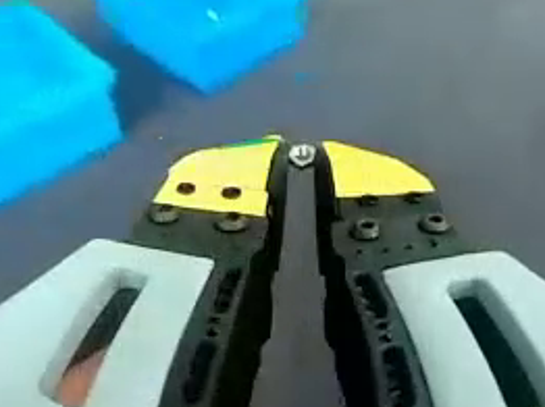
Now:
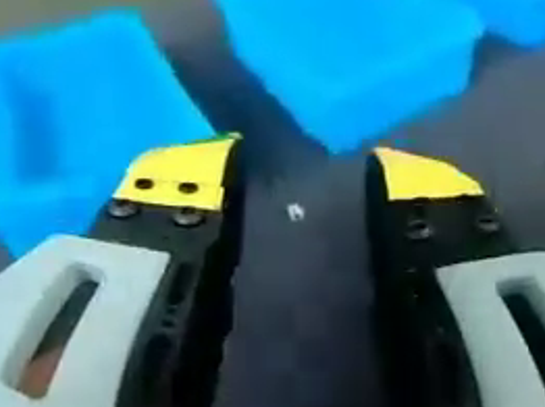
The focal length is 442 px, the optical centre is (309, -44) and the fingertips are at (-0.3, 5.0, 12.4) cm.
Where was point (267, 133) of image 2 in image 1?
out of view
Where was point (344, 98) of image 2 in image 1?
out of view
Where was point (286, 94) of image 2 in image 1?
out of view
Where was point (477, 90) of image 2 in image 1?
[133, 140]
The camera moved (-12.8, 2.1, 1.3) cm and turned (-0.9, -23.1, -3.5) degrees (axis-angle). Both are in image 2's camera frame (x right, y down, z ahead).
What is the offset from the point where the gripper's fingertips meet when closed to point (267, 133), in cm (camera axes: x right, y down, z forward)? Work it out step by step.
In image 1: out of view, so can't triangulate
Estimated depth ~ 24.5 cm
Right of the camera ~ -2.5 cm
Down from the camera ~ 10.5 cm
Offset = (right, down, depth) - fingertips = (-2.5, 10.5, 24.5) - (-0.3, 5.0, 12.4) = (-2.2, 5.5, 12.1) cm
If I closed now, would that point be between the fingertips? no
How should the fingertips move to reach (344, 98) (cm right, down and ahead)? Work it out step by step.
In image 1: out of view, so can't triangulate
Estimated depth ~ 21.3 cm
Right of the camera ~ 1.7 cm
Down from the camera ~ 7.1 cm
Offset = (right, down, depth) - fingertips = (1.7, 7.1, 21.3) - (-0.3, 5.0, 12.4) = (2.0, 2.1, 8.9) cm
If I closed now, would that point be between the fingertips? no
